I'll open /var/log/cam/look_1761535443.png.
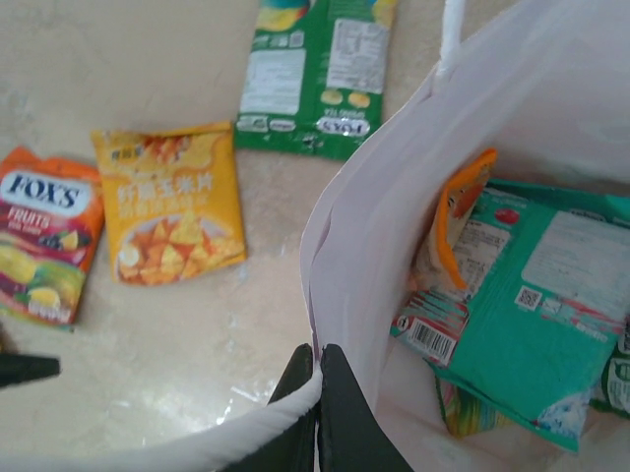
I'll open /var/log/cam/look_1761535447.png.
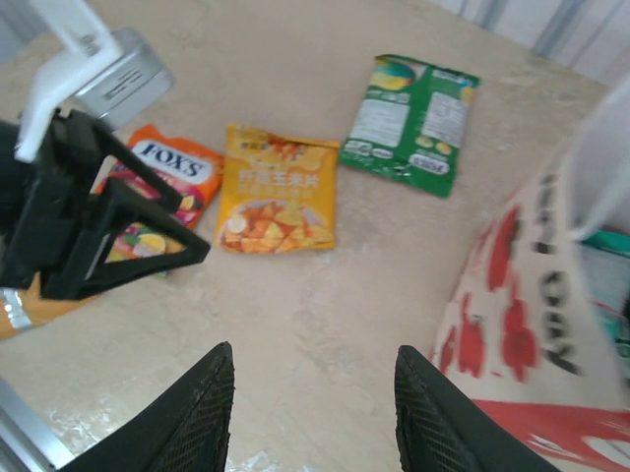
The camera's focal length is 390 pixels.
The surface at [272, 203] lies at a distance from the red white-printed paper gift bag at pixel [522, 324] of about 29cm.
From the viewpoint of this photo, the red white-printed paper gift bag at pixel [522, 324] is 19cm away.
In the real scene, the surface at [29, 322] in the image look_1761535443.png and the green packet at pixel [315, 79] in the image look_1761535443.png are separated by 37cm, point to point.
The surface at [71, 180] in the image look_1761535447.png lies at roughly 17cm from the camera.
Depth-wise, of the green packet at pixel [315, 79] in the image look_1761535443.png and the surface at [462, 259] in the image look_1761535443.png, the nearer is the surface at [462, 259] in the image look_1761535443.png.
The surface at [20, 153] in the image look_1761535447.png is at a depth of 17cm.
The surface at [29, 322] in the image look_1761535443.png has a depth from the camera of 39cm.
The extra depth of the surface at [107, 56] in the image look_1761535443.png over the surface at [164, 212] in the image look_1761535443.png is 5cm.
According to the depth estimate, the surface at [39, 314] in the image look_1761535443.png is 36cm from the camera.
